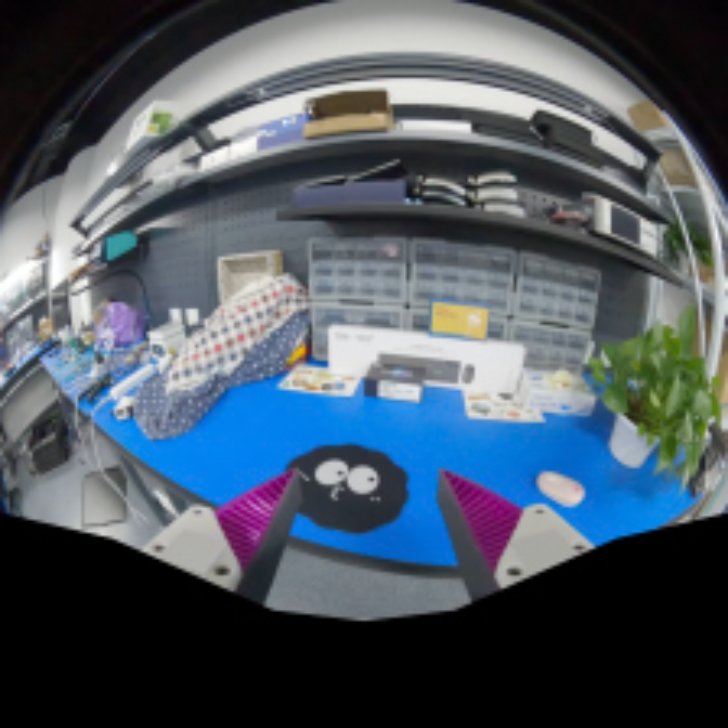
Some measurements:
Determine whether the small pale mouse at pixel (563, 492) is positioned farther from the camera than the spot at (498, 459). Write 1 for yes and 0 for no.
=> 0
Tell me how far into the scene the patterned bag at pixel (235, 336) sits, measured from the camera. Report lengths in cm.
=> 71.9 cm
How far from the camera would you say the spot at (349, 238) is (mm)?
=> 725 mm
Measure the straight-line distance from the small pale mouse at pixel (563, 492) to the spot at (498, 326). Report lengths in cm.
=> 48.5 cm
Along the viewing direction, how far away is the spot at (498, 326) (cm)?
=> 71.7 cm
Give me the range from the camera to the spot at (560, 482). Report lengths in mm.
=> 373 mm
